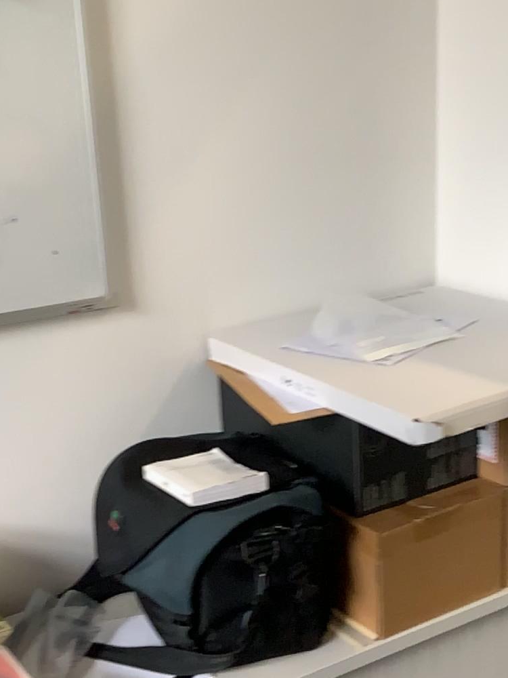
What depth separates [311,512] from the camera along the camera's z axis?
4.92ft

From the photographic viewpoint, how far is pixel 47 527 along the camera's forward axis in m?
1.74

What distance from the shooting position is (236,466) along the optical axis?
1558 mm

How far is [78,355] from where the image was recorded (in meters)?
1.71

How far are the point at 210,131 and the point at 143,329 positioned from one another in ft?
1.11

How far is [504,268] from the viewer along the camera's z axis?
6.30ft

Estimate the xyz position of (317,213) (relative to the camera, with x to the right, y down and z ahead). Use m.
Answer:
(0.11, -0.22, 1.91)

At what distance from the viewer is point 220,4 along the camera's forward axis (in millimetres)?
1728

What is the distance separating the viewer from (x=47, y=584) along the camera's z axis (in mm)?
1735

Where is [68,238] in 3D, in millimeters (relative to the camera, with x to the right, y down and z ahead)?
(-279, -151, 1638)

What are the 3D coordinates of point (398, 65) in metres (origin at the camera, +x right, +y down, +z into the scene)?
(0.26, -0.49, 1.94)

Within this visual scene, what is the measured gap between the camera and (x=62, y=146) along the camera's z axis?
1.61m

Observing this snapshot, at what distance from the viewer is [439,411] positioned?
56.0 inches
